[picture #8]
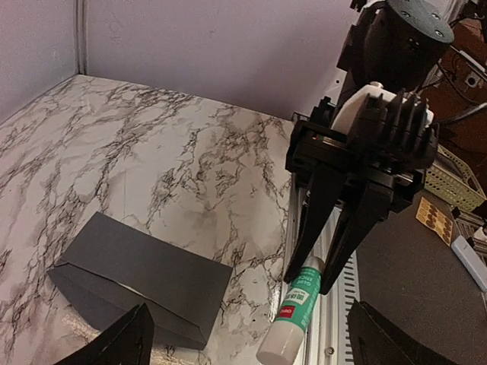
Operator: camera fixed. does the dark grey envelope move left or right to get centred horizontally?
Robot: right
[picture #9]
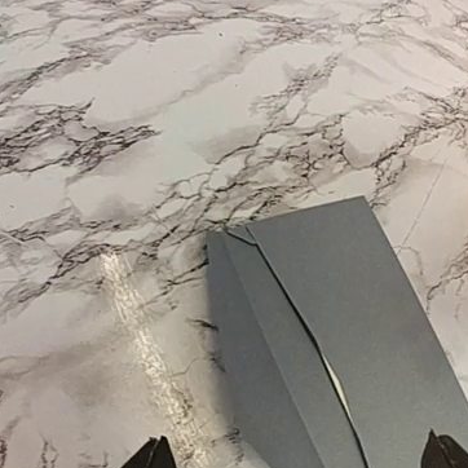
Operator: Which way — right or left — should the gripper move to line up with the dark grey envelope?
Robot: right
